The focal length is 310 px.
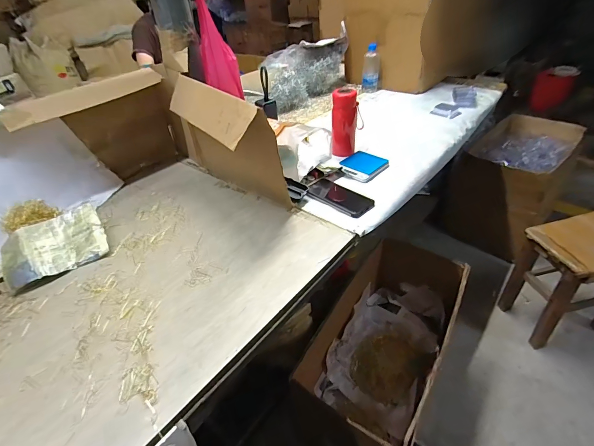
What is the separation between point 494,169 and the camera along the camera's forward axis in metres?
1.40

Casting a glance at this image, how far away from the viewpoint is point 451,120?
1138mm

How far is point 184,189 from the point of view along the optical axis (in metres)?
0.85

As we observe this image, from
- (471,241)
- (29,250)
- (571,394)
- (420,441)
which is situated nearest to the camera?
(29,250)

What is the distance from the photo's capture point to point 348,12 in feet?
4.55

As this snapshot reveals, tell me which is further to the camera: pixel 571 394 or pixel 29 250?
pixel 571 394

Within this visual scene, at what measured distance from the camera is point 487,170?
55.91 inches

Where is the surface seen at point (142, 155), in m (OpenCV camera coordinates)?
(-0.479, -0.208, 0.973)

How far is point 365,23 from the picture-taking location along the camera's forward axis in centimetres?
136.2

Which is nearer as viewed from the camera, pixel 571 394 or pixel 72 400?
pixel 72 400

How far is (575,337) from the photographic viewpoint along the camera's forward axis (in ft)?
4.16

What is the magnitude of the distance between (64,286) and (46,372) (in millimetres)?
187

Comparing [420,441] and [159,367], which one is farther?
[420,441]

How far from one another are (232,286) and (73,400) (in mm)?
270

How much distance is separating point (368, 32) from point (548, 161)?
1038 millimetres

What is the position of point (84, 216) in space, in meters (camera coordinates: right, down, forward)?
(-0.472, -0.013, 0.698)

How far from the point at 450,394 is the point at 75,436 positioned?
1.08 m

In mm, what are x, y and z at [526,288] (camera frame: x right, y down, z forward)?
(1033, 296, 1417)

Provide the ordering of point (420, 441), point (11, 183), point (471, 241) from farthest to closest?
1. point (471, 241)
2. point (420, 441)
3. point (11, 183)

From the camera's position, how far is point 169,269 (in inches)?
24.31

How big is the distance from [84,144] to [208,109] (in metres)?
0.43

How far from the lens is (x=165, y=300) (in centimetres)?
55.7

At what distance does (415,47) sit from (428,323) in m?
1.08
